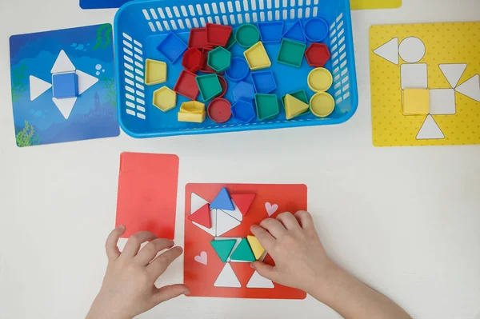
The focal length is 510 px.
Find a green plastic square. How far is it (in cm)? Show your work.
Pixel: (291, 53)
Edges: (277, 59), (306, 46)
Size in pixels = √((306 − 277)² + (59 − 46)²) = 32 px
Physical size ≈ 4.1 cm
Depth = focal length × physical size ÷ size in pixels = 510 × 4.1 ÷ 32 = 65.3 cm
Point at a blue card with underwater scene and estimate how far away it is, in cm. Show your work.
Pixel: (64, 85)
Edges: (51, 142), (75, 29)
Size in pixels = √((75 − 51)² + (142 − 29)²) = 116 px
Physical size ≈ 15.5 cm
Depth = focal length × physical size ÷ size in pixels = 510 × 15.5 ÷ 116 = 68.1 cm
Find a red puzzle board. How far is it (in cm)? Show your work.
Pixel: (254, 216)
Edges: (198, 296), (272, 185)
Size in pixels = √((272 − 198)² + (296 − 185)²) = 133 px
Physical size ≈ 16.9 cm
Depth = focal length × physical size ÷ size in pixels = 510 × 16.9 ÷ 133 = 64.8 cm
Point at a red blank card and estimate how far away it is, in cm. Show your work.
Pixel: (147, 193)
Edges: (147, 153), (148, 230)
Size in pixels = √((148 − 147)² + (230 − 153)²) = 77 px
Physical size ≈ 9.9 cm
Depth = focal length × physical size ÷ size in pixels = 510 × 9.9 ÷ 77 = 65.6 cm
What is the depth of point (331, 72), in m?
0.657
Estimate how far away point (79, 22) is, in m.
0.680
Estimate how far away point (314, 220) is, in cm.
63.8
